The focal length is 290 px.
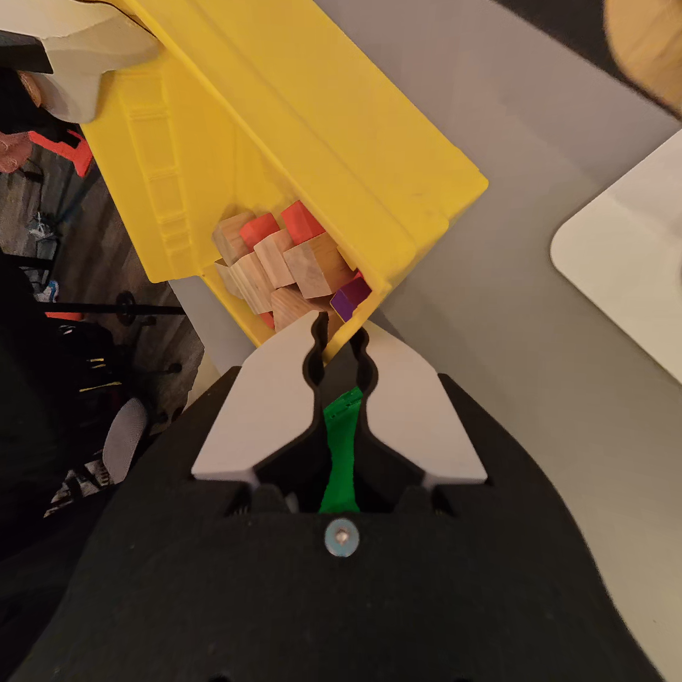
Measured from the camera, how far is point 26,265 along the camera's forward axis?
255.9cm

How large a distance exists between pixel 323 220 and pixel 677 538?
14.52 inches

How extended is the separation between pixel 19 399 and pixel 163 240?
225 millimetres

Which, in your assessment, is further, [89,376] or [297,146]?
[89,376]

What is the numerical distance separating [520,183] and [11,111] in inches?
14.08

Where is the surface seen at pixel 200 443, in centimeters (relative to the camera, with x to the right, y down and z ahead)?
(-3.4, 2.5, 6.9)

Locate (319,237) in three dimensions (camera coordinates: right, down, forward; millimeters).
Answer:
(-14, -68, 188)

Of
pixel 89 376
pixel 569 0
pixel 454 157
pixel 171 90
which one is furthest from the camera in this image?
pixel 89 376

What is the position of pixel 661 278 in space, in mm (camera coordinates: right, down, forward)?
(252, -49, 225)

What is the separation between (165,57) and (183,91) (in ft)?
0.058

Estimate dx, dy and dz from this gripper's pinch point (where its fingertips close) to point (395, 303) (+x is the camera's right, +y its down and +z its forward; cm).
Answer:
(6.4, -3.4, 19.6)

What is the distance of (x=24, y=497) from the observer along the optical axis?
388 mm

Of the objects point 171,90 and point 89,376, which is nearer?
point 171,90

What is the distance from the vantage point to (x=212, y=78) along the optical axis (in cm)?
10.1

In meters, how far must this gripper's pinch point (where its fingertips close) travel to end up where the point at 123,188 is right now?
0.203

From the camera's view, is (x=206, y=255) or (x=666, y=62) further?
(x=206, y=255)

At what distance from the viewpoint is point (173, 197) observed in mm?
238

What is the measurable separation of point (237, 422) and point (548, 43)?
0.396 metres

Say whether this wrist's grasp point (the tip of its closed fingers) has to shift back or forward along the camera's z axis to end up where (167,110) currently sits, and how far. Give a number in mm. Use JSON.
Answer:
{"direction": "forward", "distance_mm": 47}

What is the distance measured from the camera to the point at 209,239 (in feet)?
0.929

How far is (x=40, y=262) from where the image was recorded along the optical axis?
2615 mm

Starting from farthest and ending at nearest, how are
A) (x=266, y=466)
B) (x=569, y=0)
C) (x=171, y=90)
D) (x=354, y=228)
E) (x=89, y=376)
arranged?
(x=89, y=376) → (x=569, y=0) → (x=171, y=90) → (x=354, y=228) → (x=266, y=466)

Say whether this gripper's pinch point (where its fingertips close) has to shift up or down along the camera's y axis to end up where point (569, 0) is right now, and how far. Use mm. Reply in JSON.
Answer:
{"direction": "up", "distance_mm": 280}

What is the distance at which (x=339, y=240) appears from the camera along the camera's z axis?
98mm

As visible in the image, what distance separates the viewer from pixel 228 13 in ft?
0.374

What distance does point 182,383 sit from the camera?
69.56 inches

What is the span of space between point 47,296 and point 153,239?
3.531 meters
